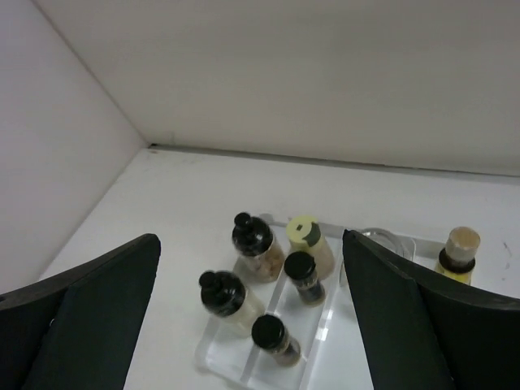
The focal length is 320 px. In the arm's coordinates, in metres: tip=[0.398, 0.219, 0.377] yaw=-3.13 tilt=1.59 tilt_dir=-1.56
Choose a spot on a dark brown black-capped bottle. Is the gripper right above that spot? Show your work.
Dark brown black-capped bottle: at (270, 333)
Where the gripper would land: (337, 386)
Error right in the image ≈ -0.058 m
Error up in the image ≈ 0.038 m
Image right, in the arm's axes = (cos(yaw), sin(yaw)) = (cos(-3.13), sin(-3.13)) = (-1.000, -0.012)
Image up, in the arm's axes = (-sin(yaw), cos(yaw)) = (0.012, -1.000)
Move = error right · image right + error up · image up = -0.058 · (-1.000, -0.012) + 0.038 · (0.012, -1.000) = (0.058, -0.037) m
Goal = tip + move = (0.398, 0.219) + (0.058, -0.037) = (0.456, 0.182) m
Distance to move = √(0.058² + (-0.037)²) = 0.069 m
Lined up (within 0.02 m)? 0.069 ≥ 0.02, so no
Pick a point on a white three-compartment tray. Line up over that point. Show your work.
White three-compartment tray: at (333, 363)
Where the gripper would land: (337, 386)
Error right in the image ≈ -0.001 m
Error up in the image ≈ 0.026 m
Image right, in the arm's axes = (cos(yaw), sin(yaw)) = (cos(-3.13), sin(-3.13)) = (-1.000, -0.012)
Image up, in the arm's axes = (-sin(yaw), cos(yaw)) = (0.012, -1.000)
Move = error right · image right + error up · image up = -0.001 · (-1.000, -0.012) + 0.026 · (0.012, -1.000) = (0.001, -0.026) m
Goal = tip + move = (0.398, 0.219) + (0.001, -0.026) = (0.399, 0.193) m
Distance to move = √(0.001² + (-0.026)²) = 0.026 m
Lined up before moving (within 0.02 m)? 0.026 ≥ 0.02, so no
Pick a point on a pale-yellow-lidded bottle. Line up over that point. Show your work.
Pale-yellow-lidded bottle: at (305, 237)
Where the gripper would land: (337, 386)
Error right in the image ≈ -0.005 m
Error up in the image ≈ 0.157 m
Image right, in the arm's axes = (cos(yaw), sin(yaw)) = (cos(-3.13), sin(-3.13)) = (-1.000, -0.012)
Image up, in the arm's axes = (-sin(yaw), cos(yaw)) = (0.012, -1.000)
Move = error right · image right + error up · image up = -0.005 · (-1.000, -0.012) + 0.157 · (0.012, -1.000) = (0.007, -0.157) m
Goal = tip + move = (0.398, 0.219) + (0.007, -0.157) = (0.405, 0.062) m
Distance to move = √(0.007² + (-0.157)²) = 0.157 m
Lined up before moving (within 0.02 m)? 0.157 ≥ 0.02, so no
